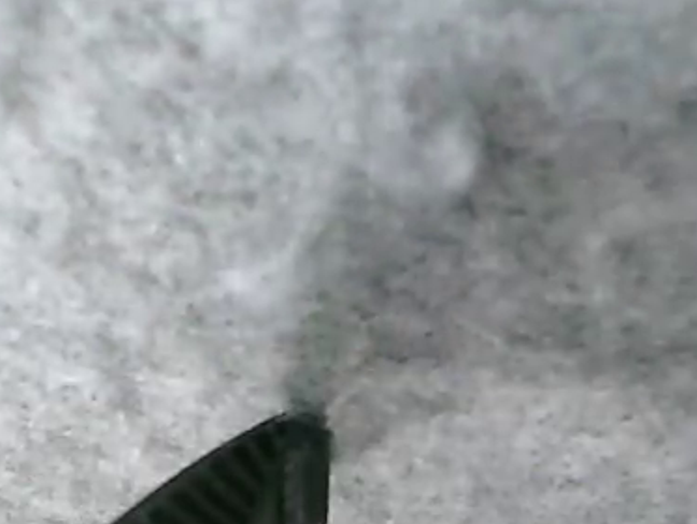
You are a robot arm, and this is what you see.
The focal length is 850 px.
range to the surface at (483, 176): 9.6cm
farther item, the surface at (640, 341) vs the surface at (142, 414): The surface at (142, 414)
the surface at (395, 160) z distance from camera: 9.7cm
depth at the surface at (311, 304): 11.2cm
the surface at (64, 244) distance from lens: 11.2cm
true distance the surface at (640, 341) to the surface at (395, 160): 4.0cm
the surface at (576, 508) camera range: 12.8cm
